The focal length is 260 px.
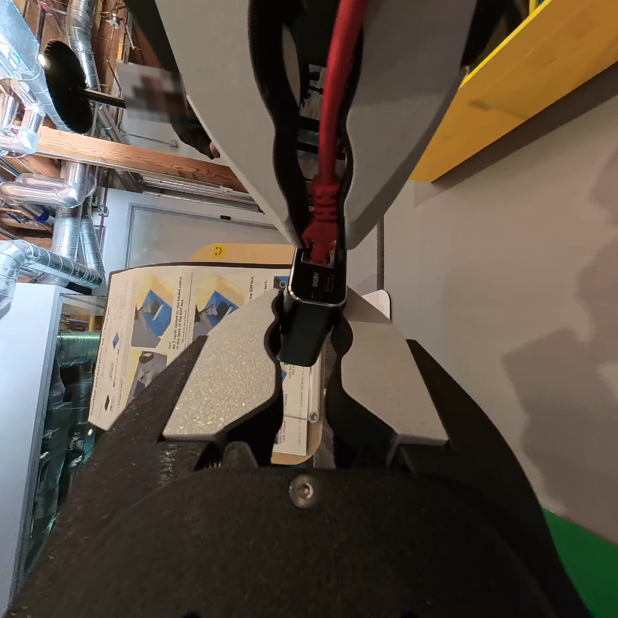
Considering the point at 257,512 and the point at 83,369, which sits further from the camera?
the point at 83,369

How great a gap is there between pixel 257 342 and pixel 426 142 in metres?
0.077

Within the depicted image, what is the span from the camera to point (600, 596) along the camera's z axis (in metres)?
0.145

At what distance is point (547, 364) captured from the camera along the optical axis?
22.8 centimetres

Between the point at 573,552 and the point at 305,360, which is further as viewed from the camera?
the point at 573,552

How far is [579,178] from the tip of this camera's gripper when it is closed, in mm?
259

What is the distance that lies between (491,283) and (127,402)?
55.1cm

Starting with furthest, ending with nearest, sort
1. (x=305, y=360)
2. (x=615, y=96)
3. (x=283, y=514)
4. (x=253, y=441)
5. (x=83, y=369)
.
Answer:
(x=83, y=369), (x=615, y=96), (x=305, y=360), (x=253, y=441), (x=283, y=514)

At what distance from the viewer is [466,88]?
0.706ft

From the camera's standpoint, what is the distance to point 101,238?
137.41 inches

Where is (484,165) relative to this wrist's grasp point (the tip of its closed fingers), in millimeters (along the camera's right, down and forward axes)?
(205, -157, 157)

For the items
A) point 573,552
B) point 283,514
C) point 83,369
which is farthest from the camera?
point 83,369

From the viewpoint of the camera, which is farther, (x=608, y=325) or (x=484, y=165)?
(x=484, y=165)

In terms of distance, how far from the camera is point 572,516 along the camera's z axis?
0.205m

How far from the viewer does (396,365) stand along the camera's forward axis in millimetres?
83

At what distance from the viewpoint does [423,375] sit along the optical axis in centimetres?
7.9

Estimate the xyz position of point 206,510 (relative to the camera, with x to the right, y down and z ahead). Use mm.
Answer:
(-18, 36, 46)

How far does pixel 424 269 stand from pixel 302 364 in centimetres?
31.7

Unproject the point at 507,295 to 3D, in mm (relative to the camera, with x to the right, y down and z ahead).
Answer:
(203, -13, 265)

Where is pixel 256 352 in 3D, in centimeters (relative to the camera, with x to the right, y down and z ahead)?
(-1.8, 1.5, 8.7)

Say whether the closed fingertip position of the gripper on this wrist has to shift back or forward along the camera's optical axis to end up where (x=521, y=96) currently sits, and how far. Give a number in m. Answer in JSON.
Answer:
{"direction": "forward", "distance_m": 0.082}

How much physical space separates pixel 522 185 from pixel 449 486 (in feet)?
1.049

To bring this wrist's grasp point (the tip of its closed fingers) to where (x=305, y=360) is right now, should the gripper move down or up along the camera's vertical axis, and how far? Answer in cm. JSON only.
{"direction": "down", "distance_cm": 3.4}

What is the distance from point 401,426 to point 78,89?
7.569 feet

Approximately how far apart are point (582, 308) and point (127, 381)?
58.5 centimetres

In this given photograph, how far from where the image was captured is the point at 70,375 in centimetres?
350.4

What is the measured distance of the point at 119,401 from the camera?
0.436 metres
